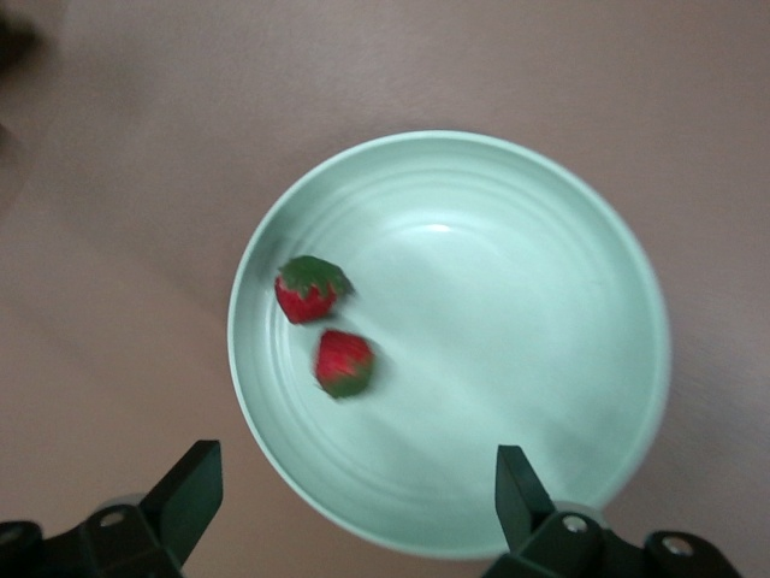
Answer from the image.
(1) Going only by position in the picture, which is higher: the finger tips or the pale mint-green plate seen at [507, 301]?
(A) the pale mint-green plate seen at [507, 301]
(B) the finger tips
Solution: (A) the pale mint-green plate seen at [507, 301]
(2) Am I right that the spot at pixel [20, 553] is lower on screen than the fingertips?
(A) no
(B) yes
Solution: (B) yes
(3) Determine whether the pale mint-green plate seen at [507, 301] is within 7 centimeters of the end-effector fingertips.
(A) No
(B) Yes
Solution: (A) No
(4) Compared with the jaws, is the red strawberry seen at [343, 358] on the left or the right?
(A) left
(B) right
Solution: (A) left
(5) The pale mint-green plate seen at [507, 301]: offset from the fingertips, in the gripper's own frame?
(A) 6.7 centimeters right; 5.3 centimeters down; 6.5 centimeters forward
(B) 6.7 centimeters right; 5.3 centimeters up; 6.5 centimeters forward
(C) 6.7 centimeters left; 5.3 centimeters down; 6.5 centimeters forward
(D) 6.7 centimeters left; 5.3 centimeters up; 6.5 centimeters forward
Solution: (B) 6.7 centimeters right; 5.3 centimeters up; 6.5 centimeters forward
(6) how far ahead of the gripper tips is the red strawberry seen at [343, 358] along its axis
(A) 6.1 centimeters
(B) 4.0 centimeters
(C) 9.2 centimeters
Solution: (A) 6.1 centimeters
